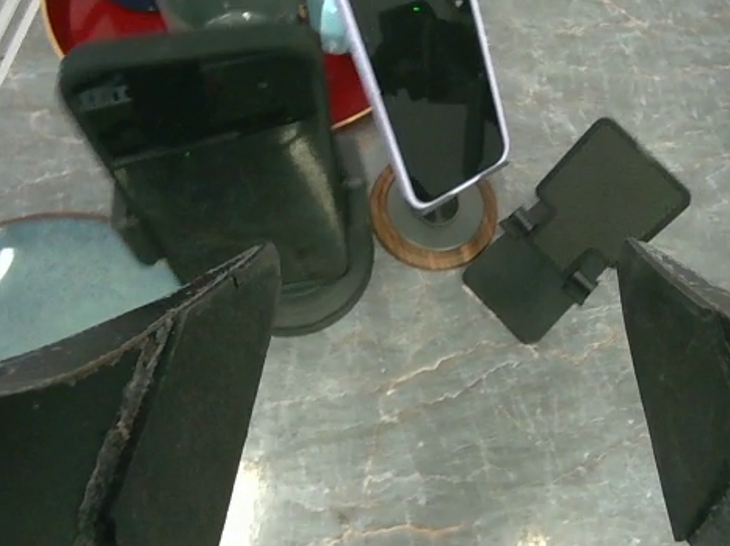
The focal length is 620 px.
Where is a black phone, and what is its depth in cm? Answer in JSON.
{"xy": [207, 125], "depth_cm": 19.3}
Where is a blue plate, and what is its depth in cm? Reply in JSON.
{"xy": [30, 280], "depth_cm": 37.3}
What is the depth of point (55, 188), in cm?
41.3
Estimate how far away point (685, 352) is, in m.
0.107
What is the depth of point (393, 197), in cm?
44.2
